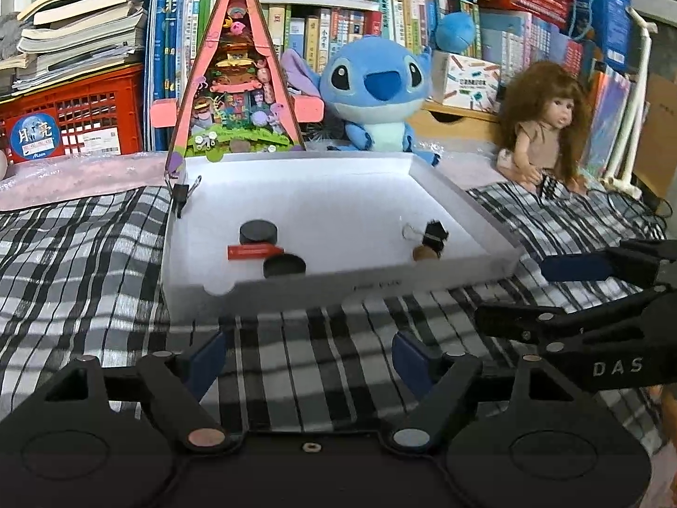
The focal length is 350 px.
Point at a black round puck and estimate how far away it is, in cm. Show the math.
Pixel: (255, 232)
Edges: (239, 231), (277, 232)
Size in pixels = √((277 - 239)² + (232 - 231)²) = 38 px
Physical size ≈ 3.3 cm
Depth = focal length × physical size / size in pixels = 350 × 3.3 / 38 = 30.4 cm
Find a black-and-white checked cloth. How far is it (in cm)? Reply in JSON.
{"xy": [51, 283], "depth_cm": 23.8}
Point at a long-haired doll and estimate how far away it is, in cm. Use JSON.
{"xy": [543, 115], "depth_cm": 45.9}
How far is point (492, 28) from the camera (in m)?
0.52
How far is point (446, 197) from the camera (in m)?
0.39
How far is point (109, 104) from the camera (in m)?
0.41
